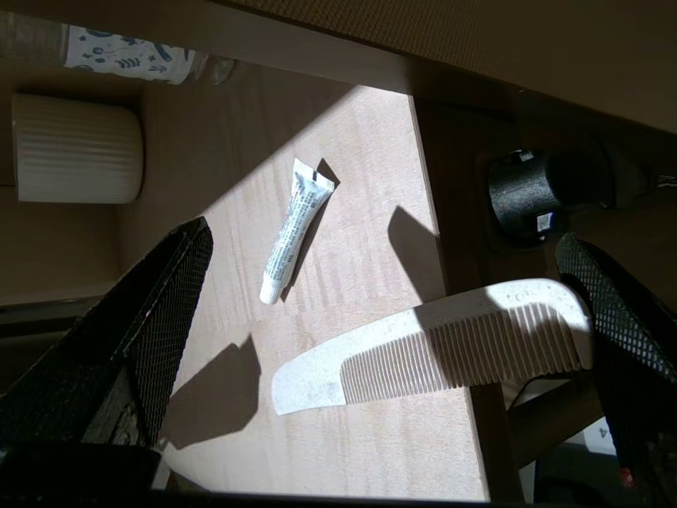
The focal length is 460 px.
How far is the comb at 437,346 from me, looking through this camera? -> 13.9 centimeters
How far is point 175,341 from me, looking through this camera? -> 9.5 centimeters
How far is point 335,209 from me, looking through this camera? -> 18.6 centimeters
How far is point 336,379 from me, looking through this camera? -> 18.4 centimeters
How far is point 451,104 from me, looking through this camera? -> 16.0 centimeters
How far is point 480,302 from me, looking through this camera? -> 12.5 centimeters
